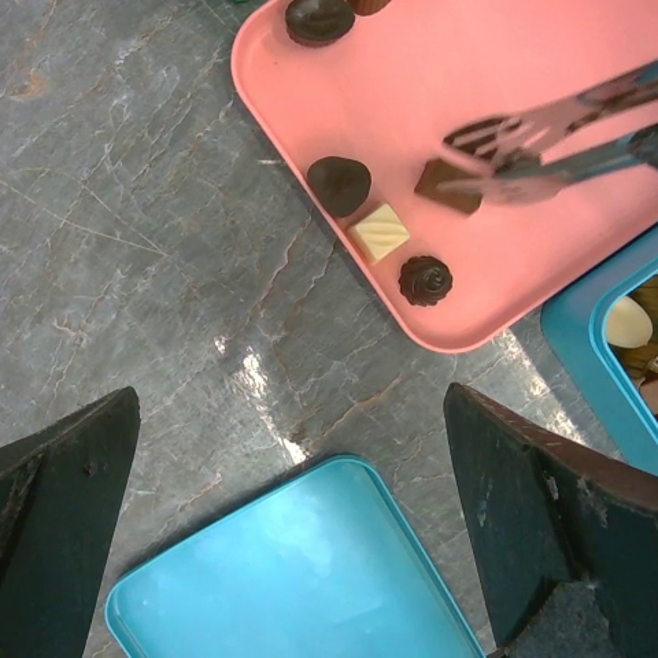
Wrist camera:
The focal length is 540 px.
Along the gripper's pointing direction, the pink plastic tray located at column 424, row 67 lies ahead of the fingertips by 22.3 centimetres.
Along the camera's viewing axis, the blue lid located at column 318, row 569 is 32.5 centimetres out.
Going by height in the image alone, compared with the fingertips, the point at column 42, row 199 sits higher.
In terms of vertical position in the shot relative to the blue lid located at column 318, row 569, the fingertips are further up.
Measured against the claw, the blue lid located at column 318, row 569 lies right.
